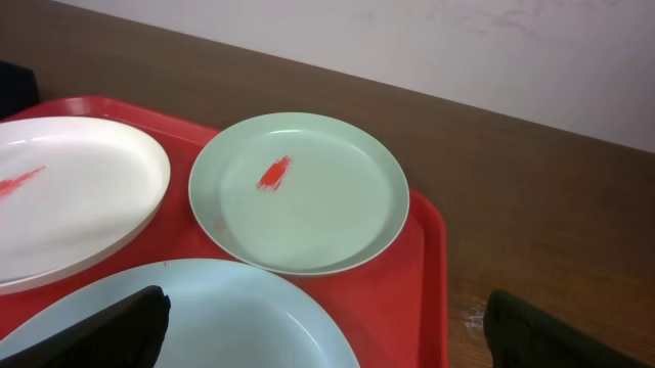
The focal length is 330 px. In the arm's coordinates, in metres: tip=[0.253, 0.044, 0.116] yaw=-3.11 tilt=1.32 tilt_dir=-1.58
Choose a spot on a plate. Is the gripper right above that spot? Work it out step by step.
Plate: pixel (235, 306)
Spot straight below the gripper: below the picture
Gap right in the picture ≈ -0.040 m
Gap up in the picture ≈ 0.063 m
Picture right, in the arm's axes = (cos(yaw), sin(yaw)) = (cos(-3.11), sin(-3.11)) = (-1.000, -0.032)
Picture up, in the arm's axes = (-sin(yaw), cos(yaw)) = (0.032, -1.000)
Move = gap right × picture right + gap up × picture up = -0.040 × (-1.000, -0.032) + 0.063 × (0.032, -1.000) = (0.042, -0.062) m
Target = tip + move = (0.253, 0.044) + (0.042, -0.062) = (0.295, -0.018) m
Length of the move = √(0.042² + (-0.062)²) = 0.075 m
Lined up (within 0.02 m)? 0.075 ≥ 0.02, so no
